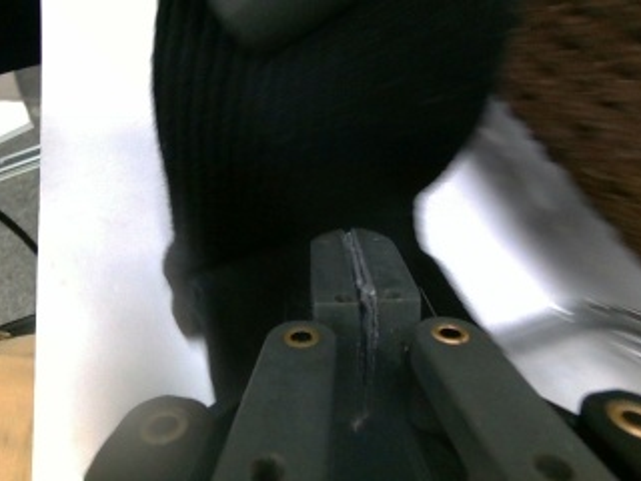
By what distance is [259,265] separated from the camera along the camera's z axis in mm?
109

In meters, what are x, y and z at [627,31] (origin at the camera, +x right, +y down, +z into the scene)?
(0.089, -0.061, 0.127)

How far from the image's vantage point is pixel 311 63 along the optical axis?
0.094m

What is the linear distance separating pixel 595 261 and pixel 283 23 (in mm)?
130

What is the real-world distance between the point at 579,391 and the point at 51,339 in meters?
0.172

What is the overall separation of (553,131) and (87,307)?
0.184 metres

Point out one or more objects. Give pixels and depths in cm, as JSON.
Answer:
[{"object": "ribbed sock", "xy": [307, 131], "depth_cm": 10.3}]

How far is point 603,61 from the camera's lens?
0.138 metres

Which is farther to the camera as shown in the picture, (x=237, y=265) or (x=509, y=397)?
(x=237, y=265)

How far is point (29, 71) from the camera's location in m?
1.247

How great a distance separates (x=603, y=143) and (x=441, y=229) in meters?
0.059

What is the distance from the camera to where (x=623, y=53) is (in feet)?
0.429

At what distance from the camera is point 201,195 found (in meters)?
0.104

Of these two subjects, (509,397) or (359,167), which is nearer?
(509,397)

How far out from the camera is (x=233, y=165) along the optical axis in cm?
10.6

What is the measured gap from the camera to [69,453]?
0.130 meters

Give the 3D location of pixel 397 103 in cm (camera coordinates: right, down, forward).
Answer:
(1.8, -3.2, 10.2)

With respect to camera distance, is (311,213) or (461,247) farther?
(461,247)
